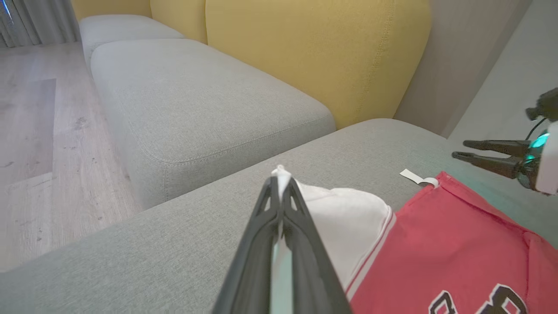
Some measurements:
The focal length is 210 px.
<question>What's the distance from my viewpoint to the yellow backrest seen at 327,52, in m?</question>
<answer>0.685 meters</answer>
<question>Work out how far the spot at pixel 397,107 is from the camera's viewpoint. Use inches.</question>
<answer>32.6 inches</answer>
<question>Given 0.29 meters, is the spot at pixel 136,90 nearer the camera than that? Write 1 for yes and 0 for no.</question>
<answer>0</answer>
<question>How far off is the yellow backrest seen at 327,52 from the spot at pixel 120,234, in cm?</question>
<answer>71.6 centimeters</answer>
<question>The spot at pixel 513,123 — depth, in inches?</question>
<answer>30.4 inches</answer>
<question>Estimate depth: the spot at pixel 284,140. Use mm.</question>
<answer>554 millimeters</answer>
